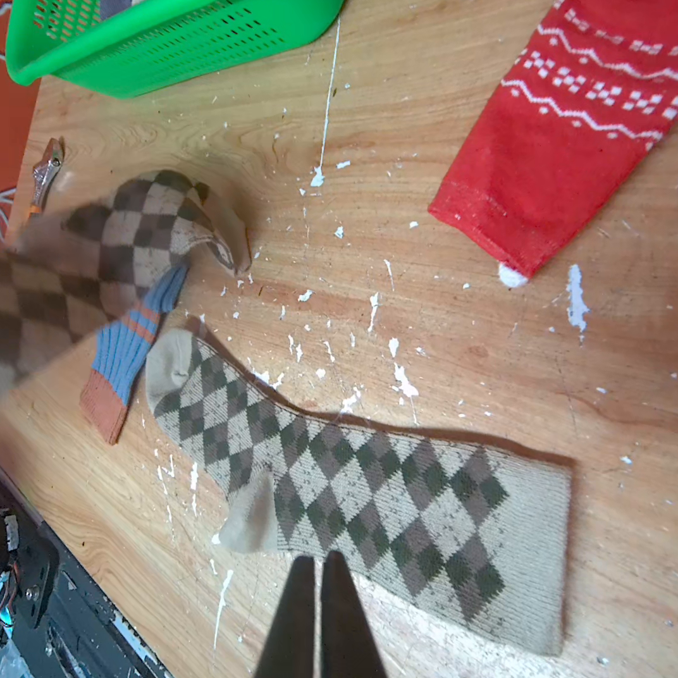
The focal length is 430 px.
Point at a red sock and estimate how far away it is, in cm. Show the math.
Location: (625, 50)
Edges: (527, 45), (662, 137)
Span in pixels = √((662 − 527)² + (137 − 45)²) = 163 px
Actual span ≈ 7.9 cm
Distance = focal length × actual span ÷ span in pixels = 430 × 7.9 ÷ 163 = 20.8 cm
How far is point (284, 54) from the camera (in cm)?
33.1
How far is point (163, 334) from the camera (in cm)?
37.0
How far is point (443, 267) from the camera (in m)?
0.233
